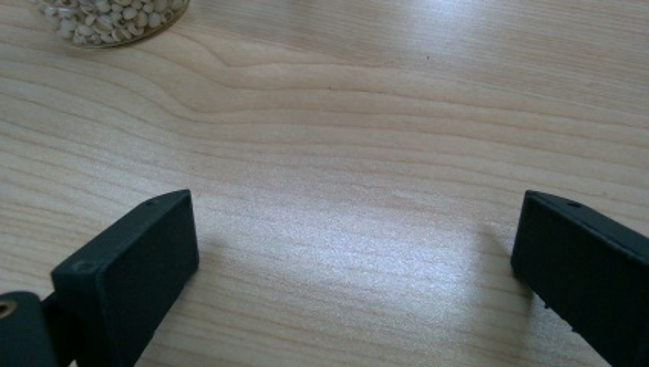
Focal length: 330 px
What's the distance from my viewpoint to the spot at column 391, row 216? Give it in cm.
Approximately 10.5 cm.

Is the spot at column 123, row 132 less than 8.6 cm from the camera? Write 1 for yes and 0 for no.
0

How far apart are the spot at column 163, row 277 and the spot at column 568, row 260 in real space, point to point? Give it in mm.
Approximately 86 mm.

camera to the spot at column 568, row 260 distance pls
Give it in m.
Approximately 0.069 m.

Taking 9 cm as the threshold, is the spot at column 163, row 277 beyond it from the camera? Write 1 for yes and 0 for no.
0

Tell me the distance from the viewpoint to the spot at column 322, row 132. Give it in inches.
Approximately 4.7 in.

